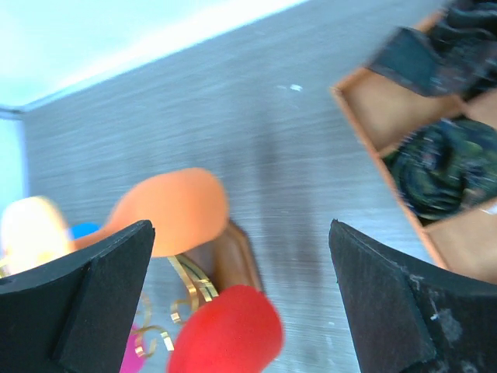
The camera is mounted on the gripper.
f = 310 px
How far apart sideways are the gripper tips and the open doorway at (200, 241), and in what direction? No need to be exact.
I can't spot any open doorway.
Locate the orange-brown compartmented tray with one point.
(389, 102)
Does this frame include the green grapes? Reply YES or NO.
NO
